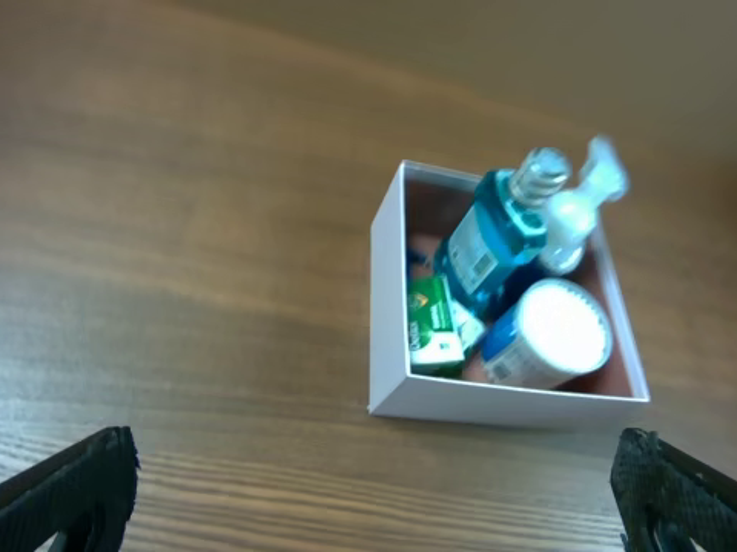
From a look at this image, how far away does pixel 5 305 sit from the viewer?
1.191 feet

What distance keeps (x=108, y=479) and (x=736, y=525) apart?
96mm

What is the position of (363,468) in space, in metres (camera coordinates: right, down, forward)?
(-0.004, 0.144, 0.371)

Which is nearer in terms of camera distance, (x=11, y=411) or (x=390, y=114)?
(x=11, y=411)

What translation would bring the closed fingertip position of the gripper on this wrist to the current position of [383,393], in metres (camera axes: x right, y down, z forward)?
(0.010, 0.052, 0.270)

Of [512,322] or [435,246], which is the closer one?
[512,322]

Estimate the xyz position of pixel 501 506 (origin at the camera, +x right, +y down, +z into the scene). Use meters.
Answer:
(0.103, 0.180, 0.384)

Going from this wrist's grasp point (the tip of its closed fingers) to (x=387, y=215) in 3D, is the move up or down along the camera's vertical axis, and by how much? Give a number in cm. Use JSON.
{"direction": "up", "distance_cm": 8.6}

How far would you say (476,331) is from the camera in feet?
1.398

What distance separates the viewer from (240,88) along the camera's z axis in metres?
0.544

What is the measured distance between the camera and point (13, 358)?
0.346 meters

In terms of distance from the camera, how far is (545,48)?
602mm

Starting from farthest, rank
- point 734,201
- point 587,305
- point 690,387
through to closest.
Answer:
point 734,201
point 690,387
point 587,305

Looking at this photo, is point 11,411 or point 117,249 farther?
point 117,249

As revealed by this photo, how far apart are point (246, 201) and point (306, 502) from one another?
0.267 m

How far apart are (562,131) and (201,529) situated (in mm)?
623

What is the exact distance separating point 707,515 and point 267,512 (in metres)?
0.321

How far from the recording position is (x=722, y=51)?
58.8 centimetres

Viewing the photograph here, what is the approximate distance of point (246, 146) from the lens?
50.3cm

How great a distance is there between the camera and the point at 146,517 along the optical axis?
319mm

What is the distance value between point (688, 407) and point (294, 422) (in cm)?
38.9

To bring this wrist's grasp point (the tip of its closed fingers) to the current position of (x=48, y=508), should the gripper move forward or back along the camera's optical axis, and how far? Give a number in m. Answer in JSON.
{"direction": "back", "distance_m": 0.023}

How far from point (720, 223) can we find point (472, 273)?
1.527 feet

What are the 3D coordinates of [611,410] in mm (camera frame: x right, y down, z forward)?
(186, 102, 375)

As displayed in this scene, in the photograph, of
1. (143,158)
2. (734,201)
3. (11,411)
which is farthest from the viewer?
(734,201)

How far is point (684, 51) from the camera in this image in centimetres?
59.1

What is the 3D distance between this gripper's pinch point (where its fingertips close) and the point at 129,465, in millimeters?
47
